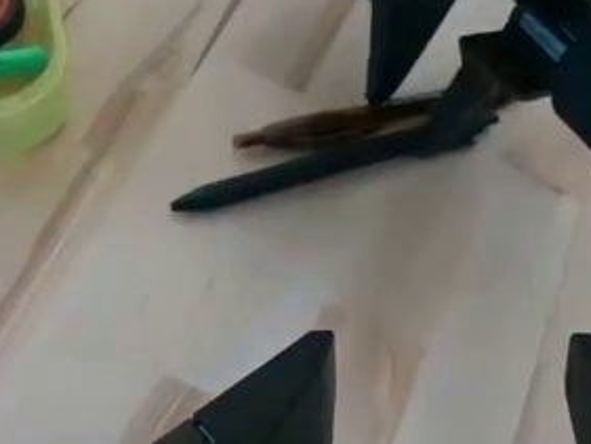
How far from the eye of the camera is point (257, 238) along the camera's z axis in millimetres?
268

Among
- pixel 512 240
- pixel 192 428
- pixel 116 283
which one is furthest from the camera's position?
pixel 512 240

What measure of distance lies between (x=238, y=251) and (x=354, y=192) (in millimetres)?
54

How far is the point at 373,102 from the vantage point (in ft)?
0.97

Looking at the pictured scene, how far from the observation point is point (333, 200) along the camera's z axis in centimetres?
27.9

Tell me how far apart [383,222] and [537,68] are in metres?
0.09

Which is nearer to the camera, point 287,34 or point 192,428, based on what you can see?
point 192,428

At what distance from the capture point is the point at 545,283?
10.88 inches

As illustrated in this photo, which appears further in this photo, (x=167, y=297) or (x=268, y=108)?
(x=268, y=108)

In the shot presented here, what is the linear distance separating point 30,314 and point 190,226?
6.3cm

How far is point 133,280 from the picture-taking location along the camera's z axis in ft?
0.84

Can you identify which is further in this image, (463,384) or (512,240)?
(512,240)

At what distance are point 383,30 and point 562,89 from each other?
0.308 feet

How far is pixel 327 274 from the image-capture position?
266 millimetres

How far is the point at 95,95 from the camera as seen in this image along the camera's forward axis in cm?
28.3

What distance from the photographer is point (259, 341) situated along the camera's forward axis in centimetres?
25.3

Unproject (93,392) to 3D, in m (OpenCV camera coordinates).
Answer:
(-0.067, 0.058, 0.240)

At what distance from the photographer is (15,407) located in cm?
23.6

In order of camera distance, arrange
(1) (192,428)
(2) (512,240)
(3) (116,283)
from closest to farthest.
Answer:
(1) (192,428), (3) (116,283), (2) (512,240)

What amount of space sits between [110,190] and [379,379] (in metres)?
0.12

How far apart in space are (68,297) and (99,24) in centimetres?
11.7

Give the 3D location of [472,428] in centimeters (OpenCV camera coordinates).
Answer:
(6.7, 7.8, 24.9)

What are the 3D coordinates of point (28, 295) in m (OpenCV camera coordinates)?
(-0.091, 0.026, 0.250)
